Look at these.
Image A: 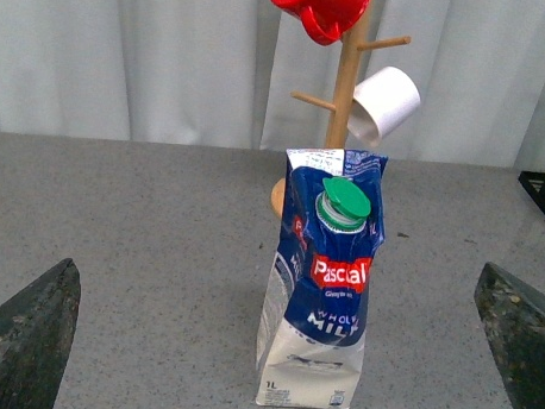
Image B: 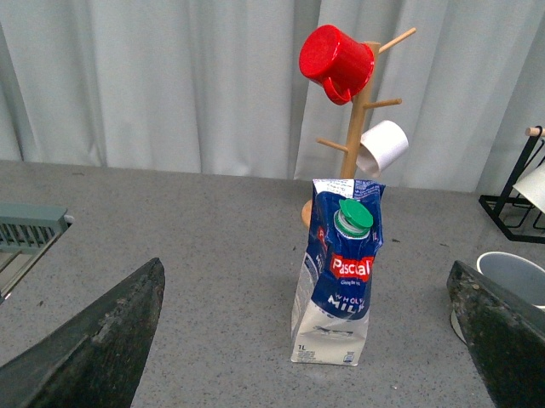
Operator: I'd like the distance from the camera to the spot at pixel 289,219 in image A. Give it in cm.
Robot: Maybe 32 cm.
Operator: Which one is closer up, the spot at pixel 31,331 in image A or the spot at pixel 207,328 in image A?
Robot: The spot at pixel 31,331 in image A is closer.
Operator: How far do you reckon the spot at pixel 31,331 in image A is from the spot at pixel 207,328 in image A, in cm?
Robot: They're about 37 cm apart.
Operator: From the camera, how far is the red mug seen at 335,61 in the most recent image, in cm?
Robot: Roughly 39 cm.
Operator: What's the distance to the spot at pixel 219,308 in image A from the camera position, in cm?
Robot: Looks like 46 cm.
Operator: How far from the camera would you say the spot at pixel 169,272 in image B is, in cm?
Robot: I'd say 48 cm.
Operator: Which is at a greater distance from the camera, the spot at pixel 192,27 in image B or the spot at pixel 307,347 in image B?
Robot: That's the spot at pixel 192,27 in image B.
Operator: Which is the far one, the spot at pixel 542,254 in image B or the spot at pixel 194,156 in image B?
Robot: It's the spot at pixel 194,156 in image B.
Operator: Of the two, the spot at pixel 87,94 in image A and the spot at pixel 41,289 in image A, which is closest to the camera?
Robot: Pretty sure it's the spot at pixel 41,289 in image A.
